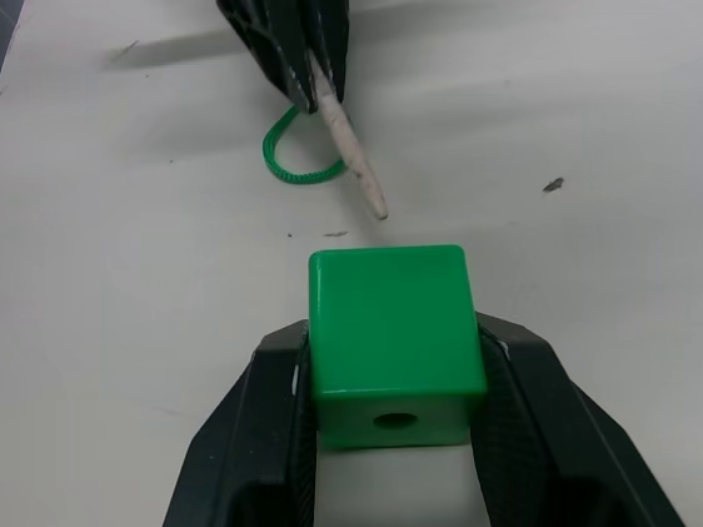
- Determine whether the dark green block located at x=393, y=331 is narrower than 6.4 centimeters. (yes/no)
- Yes
